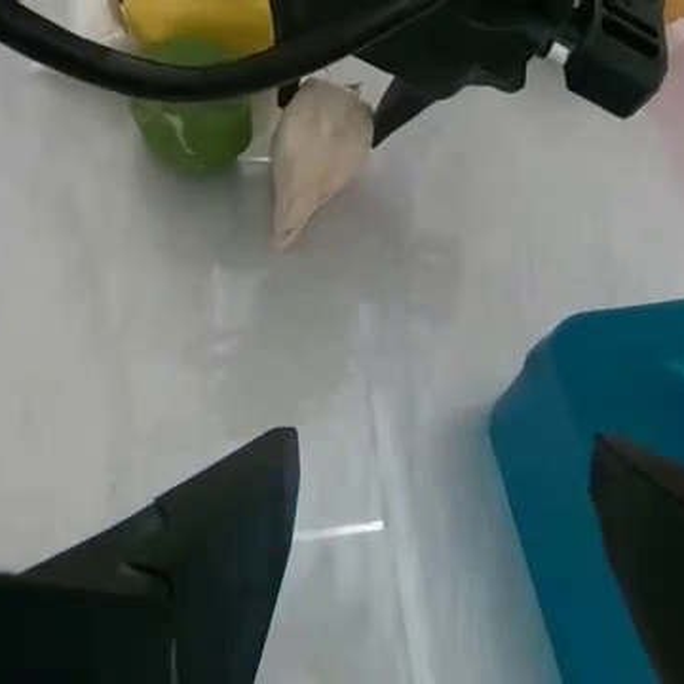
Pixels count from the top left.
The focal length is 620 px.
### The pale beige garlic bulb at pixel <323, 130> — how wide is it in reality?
About 0.033m

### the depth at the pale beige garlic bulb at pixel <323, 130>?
About 0.236m

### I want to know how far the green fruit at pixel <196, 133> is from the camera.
About 0.227m

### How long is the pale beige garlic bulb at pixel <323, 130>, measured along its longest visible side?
About 0.056m

